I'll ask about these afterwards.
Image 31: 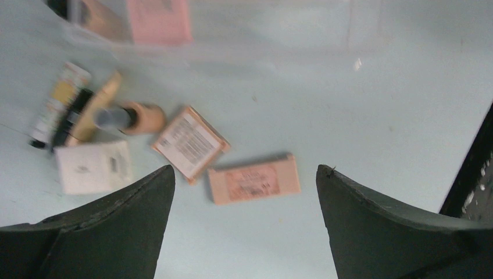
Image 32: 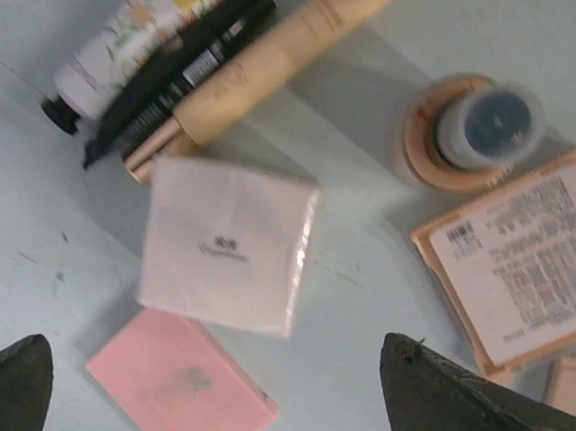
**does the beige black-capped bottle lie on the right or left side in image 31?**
Left

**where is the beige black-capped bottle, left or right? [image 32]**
Right

